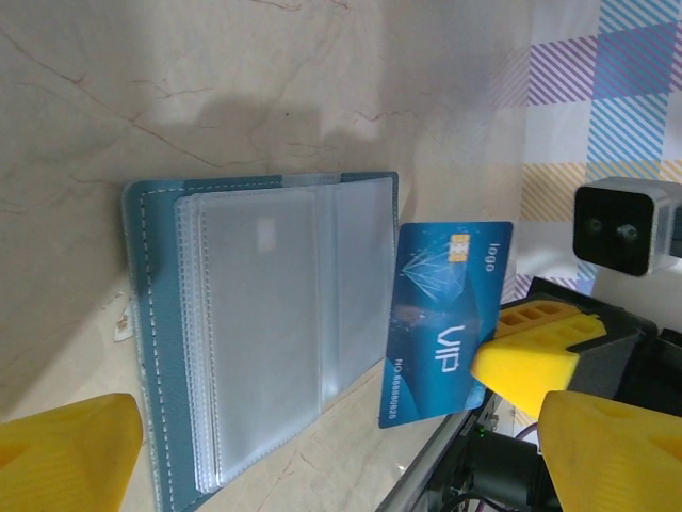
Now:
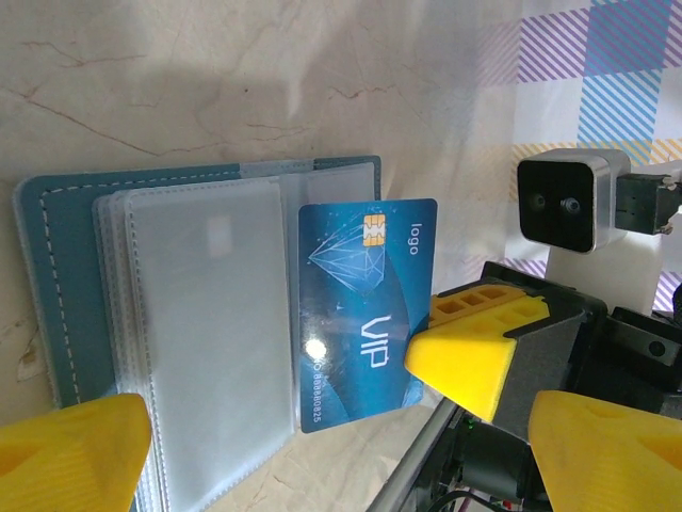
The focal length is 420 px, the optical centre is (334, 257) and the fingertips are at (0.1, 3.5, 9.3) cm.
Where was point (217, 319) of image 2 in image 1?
[263, 304]
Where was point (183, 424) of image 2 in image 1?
[234, 391]
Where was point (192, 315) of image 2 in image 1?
[244, 298]
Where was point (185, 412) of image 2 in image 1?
[236, 381]
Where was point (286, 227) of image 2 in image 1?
[318, 230]
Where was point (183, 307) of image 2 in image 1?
[237, 291]
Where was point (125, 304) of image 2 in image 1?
[195, 285]
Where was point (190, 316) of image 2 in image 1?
[242, 299]
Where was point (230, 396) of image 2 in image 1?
[270, 371]
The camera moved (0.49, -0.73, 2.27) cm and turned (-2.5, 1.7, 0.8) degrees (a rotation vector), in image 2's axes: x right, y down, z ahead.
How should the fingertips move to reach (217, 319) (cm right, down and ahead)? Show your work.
Match in image 1: (263, 304)
Lens distortion: small
With the camera's turn undone = (263, 304) rotated by (2.5, -1.7, -0.8) degrees = (251, 287)
Parallax in x = 251 - 217 = 34 px
Pixels from centre = 251 - 334 = -83 px
Depth = (focal length * move right - pixels from centre * move ahead) / parallax = (420 * 0.49 - (-83) * 2.27) / 34 = (205.8 - (-188.41)) / 34 = 394.21 / 34 = 11.6 cm
Right of the camera = (x - centre x) * depth / focal length = (217 - 334) * 11.6 / 420 = -3.2 cm
Down from the camera = (y - centre y) * depth / focal length = (319 - 257) * 11.6 / 420 = 1.7 cm
From the fingertips = (right, down, depth) - fingertips = (-3.2, 1.7, 11.6) - (0.1, 3.5, 9.3) = (-3.3, -1.8, 2.3) cm
Between the fingers? no
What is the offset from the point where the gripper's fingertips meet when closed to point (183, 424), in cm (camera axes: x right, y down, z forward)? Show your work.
Match in image 1: (234, 391)
Lens distortion: small
With the camera's turn undone = (234, 391) rotated by (2.5, -1.7, -0.8) degrees = (224, 373)
Parallax in y = 373 - 424 = -51 px
Pixels from centre = 373 - 257 = 116 px
Depth = (focal length * move down - pixels from centre * move ahead) / parallax = (420 * (-0.73) - 116 * 2.27) / (-51) = (-306.6 - 263.32) / (-51) = -569.92 / (-51) = 11.2 cm
Right of the camera = (x - centre x) * depth / focal length = (183 - 334) * 11.2 / 420 = -4.0 cm
Down from the camera = (y - centre y) * depth / focal length = (424 - 257) * 11.2 / 420 = 4.5 cm
From the fingertips = (right, down, depth) - fingertips = (-4.0, 4.5, 11.2) - (0.1, 3.5, 9.3) = (-4.1, 1.0, 1.9) cm
Between the fingers? maybe
